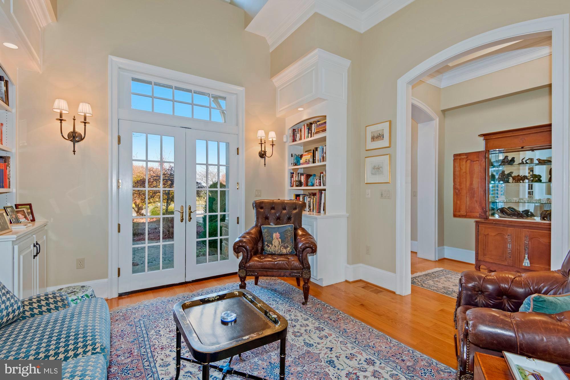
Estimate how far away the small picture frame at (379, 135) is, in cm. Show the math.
Opposite edges: (378, 122), (378, 149)
Physical size ≈ 34.0 cm
Size in the image = 149 - 122 = 27 px
Focal length ≈ 250 px
Depth = focal length × physical size / size in the image = 250 × 34.0 / 27 = 314.8 cm
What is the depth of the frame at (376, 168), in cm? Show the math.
Opposite edges: (377, 155), (377, 183)
Physical size ≈ 36.8 cm
Size in the image = 183 - 155 = 28 px
Depth = focal length × physical size / size in the image = 250 × 36.8 / 28 = 328.6 cm
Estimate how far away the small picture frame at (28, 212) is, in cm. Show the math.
Opposite edges: (15, 204), (35, 220)
Physical size ≈ 25.4 cm
Size in the image = √((35 - 15)² + (220 - 204)²) = 26 px
Depth = focal length × physical size / size in the image = 250 × 25.4 / 26 = 244.2 cm
